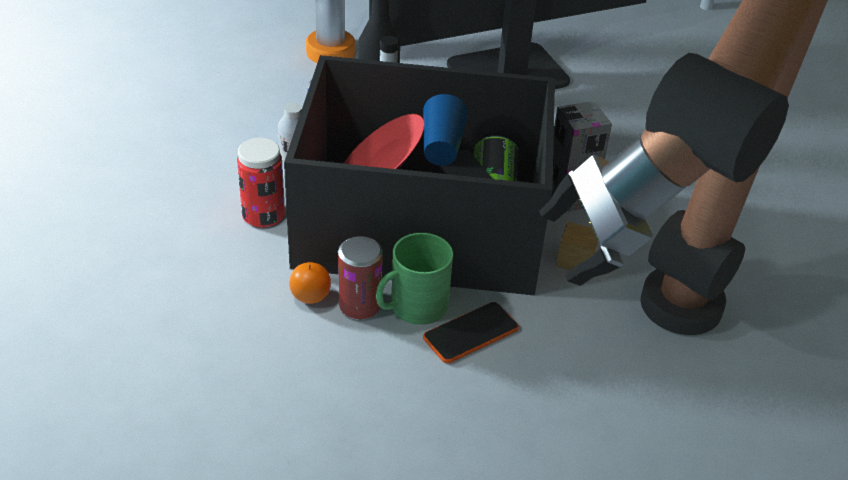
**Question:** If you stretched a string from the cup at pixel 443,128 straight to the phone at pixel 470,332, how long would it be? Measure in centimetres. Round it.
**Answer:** 32

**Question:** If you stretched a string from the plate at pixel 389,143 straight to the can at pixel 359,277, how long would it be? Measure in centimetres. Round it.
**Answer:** 31

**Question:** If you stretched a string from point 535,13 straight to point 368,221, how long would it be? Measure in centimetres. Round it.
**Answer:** 70

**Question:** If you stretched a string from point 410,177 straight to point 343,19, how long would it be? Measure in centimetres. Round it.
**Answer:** 69

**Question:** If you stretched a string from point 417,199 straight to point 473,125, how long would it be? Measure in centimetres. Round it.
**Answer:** 30

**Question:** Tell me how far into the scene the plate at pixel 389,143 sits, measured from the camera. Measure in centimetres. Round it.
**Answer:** 179

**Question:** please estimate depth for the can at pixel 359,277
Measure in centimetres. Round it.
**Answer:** 158

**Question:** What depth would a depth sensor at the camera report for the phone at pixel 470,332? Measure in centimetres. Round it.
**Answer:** 162

